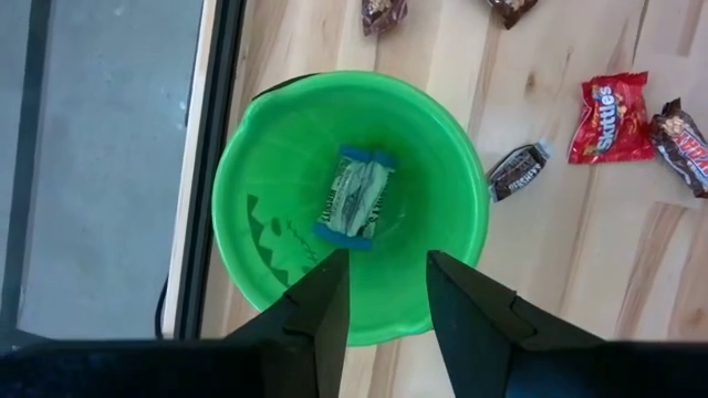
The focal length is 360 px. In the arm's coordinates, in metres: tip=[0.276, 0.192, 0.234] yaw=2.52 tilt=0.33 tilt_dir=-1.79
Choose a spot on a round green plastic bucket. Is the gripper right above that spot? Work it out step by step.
Round green plastic bucket: pixel (357, 110)
Spot straight below the gripper: (401, 211)
Gap right in the picture ~ -0.030 m
Gap up in the picture ~ 0.077 m
Picture right, in the arm's axes = (cos(yaw), sin(yaw)) = (cos(2.52), sin(2.52)) = (-0.813, 0.582)
Picture up, in the arm's axes = (-sin(yaw), cos(yaw)) = (-0.582, -0.813)
Move = gap right * picture right + gap up * picture up = -0.030 * (-0.813, 0.582) + 0.077 * (-0.582, -0.813) = (-0.020, -0.080) m
Target = tip + move = (0.276, 0.192) + (-0.020, -0.080) = (0.256, 0.112) m
Distance to move = sqrt((-0.020)**2 + (-0.080)**2) = 0.082 m
Lined up (within 0.02 m)? 0.082 >= 0.02, so no
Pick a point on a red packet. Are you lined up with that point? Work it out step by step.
Red packet: pixel (611, 139)
Spot straight below the gripper: (401, 211)
Gap right in the picture ~ 0.184 m
Gap up in the picture ~ 0.064 m
Picture right, in the arm's axes = (cos(yaw), sin(yaw)) = (cos(2.52), sin(2.52)) = (-0.813, 0.582)
Picture up, in the arm's axes = (-sin(yaw), cos(yaw)) = (-0.582, -0.813)
Move = gap right * picture right + gap up * picture up = 0.184 * (-0.813, 0.582) + 0.064 * (-0.582, -0.813) = (-0.187, 0.055) m
Target = tip + move = (0.276, 0.192) + (-0.187, 0.055) = (0.089, 0.247) m
Distance to move = sqrt((-0.187)**2 + 0.055**2) = 0.195 m
Lined up (within 0.02 m)? 0.195 >= 0.02, so no
